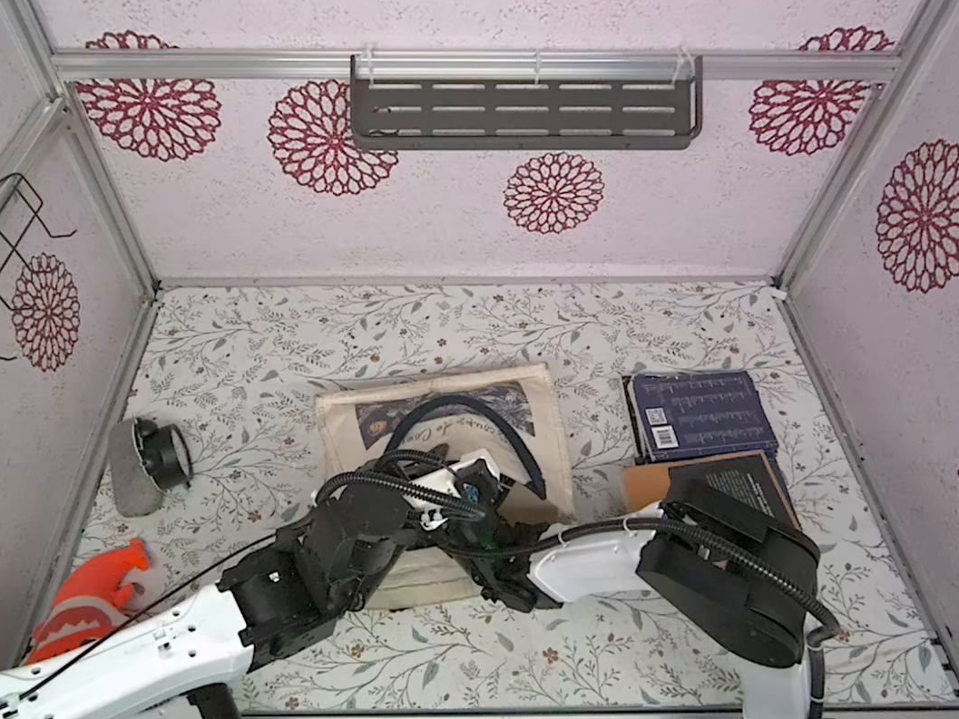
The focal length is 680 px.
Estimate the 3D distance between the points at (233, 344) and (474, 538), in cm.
62.0
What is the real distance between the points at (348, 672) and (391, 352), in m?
0.499
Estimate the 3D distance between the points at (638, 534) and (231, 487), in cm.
62.4
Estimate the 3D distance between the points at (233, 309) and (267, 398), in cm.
21.4
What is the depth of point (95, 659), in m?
0.468
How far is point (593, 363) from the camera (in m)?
1.126
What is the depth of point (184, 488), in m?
0.972
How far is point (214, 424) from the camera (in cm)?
104.6
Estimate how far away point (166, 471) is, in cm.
91.7
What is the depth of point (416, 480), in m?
0.639
